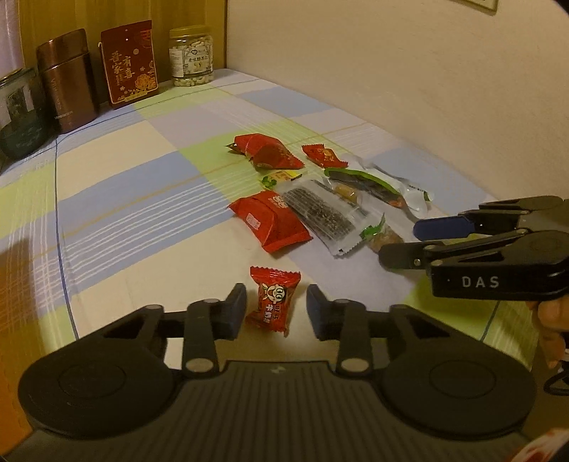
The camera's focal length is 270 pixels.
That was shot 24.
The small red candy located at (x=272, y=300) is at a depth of 16 centimetres.
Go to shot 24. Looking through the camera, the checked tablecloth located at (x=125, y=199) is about 24 centimetres away.
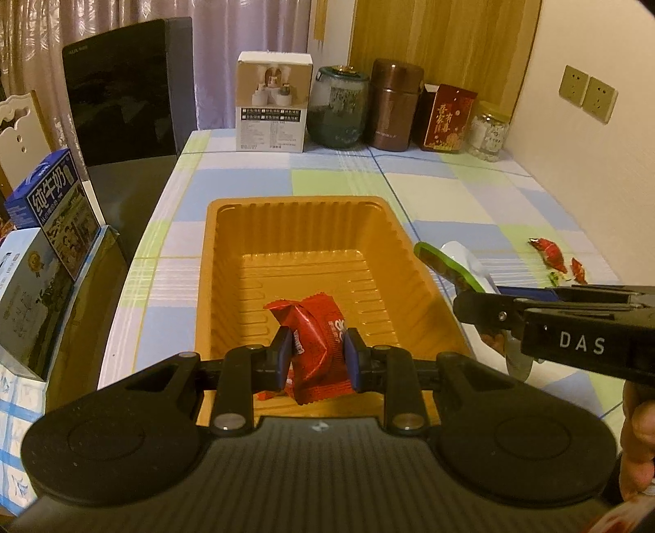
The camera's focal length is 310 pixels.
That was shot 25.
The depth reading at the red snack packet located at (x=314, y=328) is 15 centimetres.
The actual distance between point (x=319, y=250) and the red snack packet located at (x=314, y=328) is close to 24 centimetres.
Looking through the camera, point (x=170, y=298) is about 31 centimetres away.
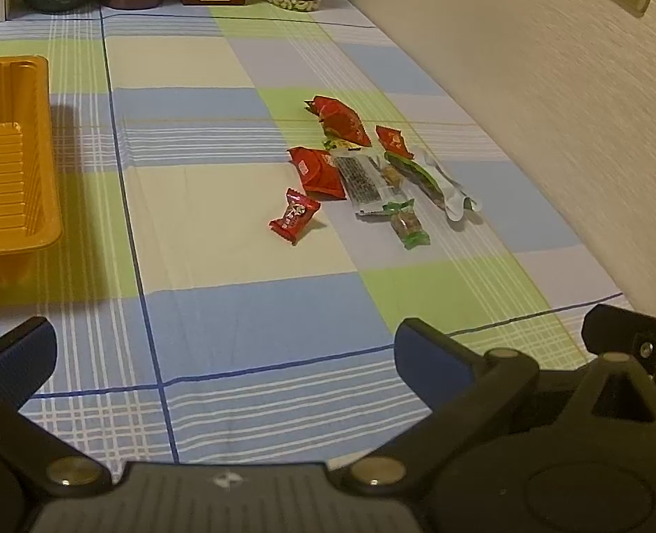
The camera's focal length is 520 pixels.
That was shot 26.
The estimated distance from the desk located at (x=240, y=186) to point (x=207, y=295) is 13 centimetres.
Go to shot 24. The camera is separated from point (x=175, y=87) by 51 centimetres.
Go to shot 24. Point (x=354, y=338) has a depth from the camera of 7 centimetres.
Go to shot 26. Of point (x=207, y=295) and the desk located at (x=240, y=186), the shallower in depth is point (x=207, y=295).
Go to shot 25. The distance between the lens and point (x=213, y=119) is 141 centimetres.
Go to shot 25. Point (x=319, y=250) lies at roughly 38 centimetres from the camera.
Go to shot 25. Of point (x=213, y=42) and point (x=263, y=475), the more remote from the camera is point (x=213, y=42).
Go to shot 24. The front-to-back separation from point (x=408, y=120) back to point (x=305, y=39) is 6 centimetres.
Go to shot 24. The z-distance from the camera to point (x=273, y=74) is 53 centimetres.
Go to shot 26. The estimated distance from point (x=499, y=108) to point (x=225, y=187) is 40 centimetres.
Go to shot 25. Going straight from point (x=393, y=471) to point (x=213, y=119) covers 166 centimetres.
